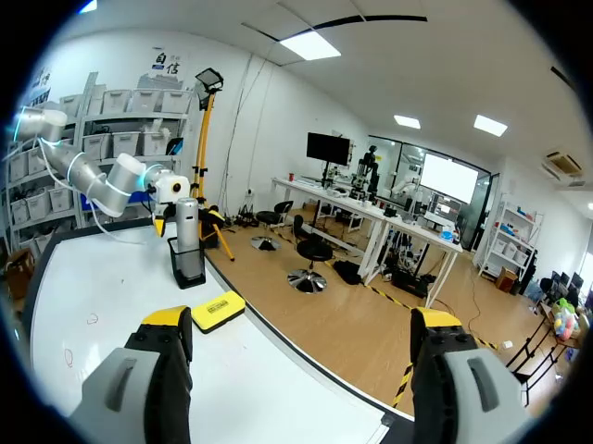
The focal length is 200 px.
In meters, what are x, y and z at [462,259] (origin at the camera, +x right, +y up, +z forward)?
(3.595, -0.737, 3.203)

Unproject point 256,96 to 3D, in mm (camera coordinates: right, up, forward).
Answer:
(-672, 1935, 2389)

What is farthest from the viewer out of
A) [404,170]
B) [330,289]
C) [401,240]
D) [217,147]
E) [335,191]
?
[404,170]

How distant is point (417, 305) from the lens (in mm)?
1652

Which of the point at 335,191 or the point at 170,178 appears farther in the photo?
the point at 335,191

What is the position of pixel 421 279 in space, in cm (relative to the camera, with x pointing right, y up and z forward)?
(152.9, -68.2, 209.1)

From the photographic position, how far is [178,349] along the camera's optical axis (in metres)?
0.05

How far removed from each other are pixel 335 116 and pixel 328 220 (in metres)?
2.45

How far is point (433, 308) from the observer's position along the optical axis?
162.9 centimetres

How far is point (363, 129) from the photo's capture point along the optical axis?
201.78 inches

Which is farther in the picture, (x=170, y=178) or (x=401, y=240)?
(x=401, y=240)

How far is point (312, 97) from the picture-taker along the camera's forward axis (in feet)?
10.57

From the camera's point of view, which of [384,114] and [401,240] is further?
[384,114]

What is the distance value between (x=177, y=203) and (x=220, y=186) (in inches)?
96.23

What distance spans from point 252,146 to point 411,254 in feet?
9.56

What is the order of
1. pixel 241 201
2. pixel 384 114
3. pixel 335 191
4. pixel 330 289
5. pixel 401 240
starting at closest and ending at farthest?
pixel 330 289
pixel 335 191
pixel 401 240
pixel 241 201
pixel 384 114

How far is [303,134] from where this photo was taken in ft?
11.27

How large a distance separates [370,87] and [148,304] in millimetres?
3865

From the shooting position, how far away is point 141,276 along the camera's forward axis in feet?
1.16

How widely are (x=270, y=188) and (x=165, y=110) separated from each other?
224.3 centimetres

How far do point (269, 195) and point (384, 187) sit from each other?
383.5cm

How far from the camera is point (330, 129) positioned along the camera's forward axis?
396.8cm

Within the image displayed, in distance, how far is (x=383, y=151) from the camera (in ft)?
17.31
